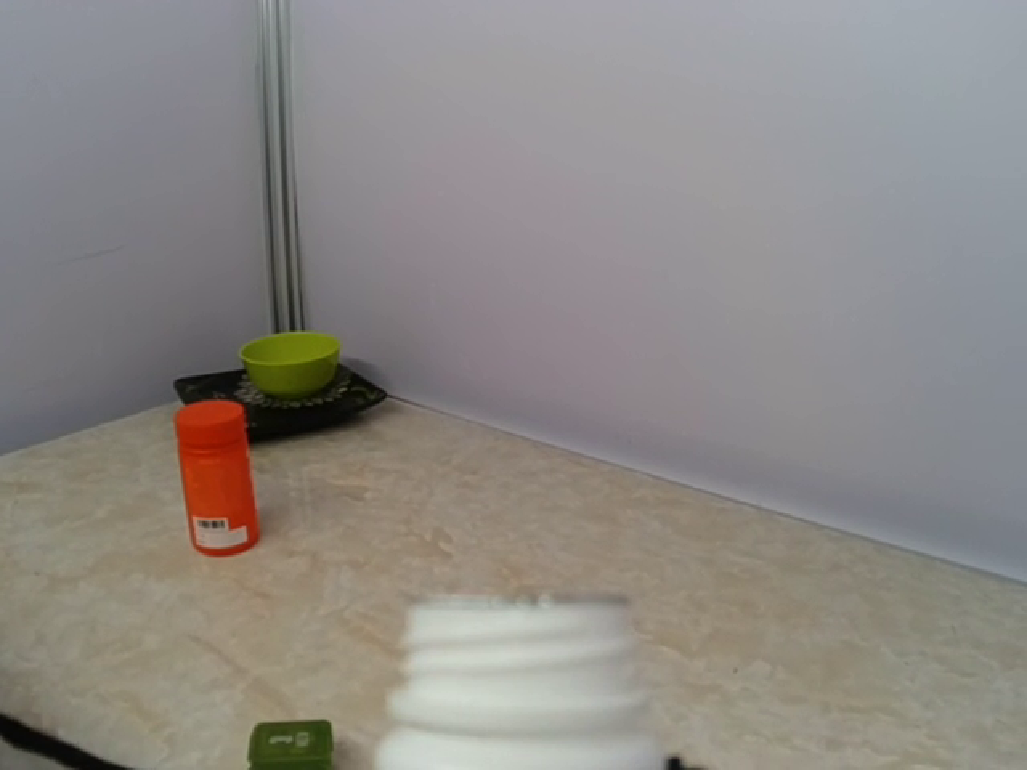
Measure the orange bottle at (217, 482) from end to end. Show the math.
Actual size ≈ 11.5 cm
Endpoints: (207, 401), (227, 553)
Apparent size = sqrt((227 - 207)^2 + (553 - 401)^2) = 153 px
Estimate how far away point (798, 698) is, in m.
0.44
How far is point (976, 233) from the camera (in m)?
0.55
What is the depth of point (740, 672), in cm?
46.8
